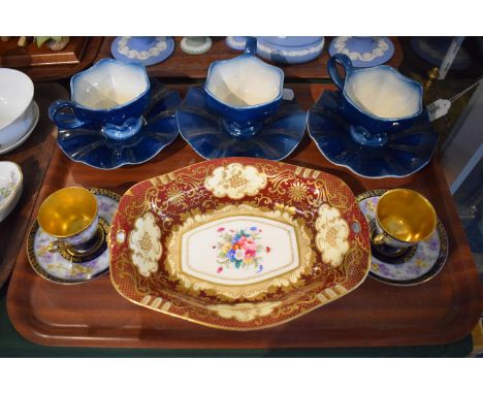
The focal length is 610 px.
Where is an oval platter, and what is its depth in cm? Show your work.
Pixel: (239, 242)
Edge pixels: (109, 247), (367, 238)
Size in pixels = √((367 − 109)² + (247 − 238)²) = 258 px
True size ≈ 27.9 cm
Depth = focal length × true size ÷ size in pixels = 610 × 27.9 ÷ 258 = 66.0 cm
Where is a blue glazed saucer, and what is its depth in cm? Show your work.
Pixel: (367, 157)
Edge pixels: (308, 125), (430, 159)
Size in pixels = √((430 − 308)² + (159 − 125)²) = 127 px
True size ≈ 15.0 cm
Depth = focal length × true size ÷ size in pixels = 610 × 15.0 ÷ 127 = 72.0 cm
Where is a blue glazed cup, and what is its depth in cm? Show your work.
Pixel: (244, 91)
Edge pixels: (239, 137), (250, 37)
Size in pixels = √((250 − 239)² + (137 − 37)²) = 101 px
True size ≈ 12.1 cm
Depth = focal length × true size ÷ size in pixels = 610 × 12.1 ÷ 101 = 73.1 cm
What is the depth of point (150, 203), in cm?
66.9
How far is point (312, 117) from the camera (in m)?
0.742
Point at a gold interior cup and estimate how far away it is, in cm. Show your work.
Pixel: (406, 216)
Edge pixels: (379, 200), (433, 230)
Size in pixels = √((433 − 379)² + (230 − 200)²) = 62 px
True size ≈ 6.7 cm
Depth = focal length × true size ÷ size in pixels = 610 × 6.7 ÷ 62 = 65.9 cm
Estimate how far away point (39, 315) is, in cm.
63.4
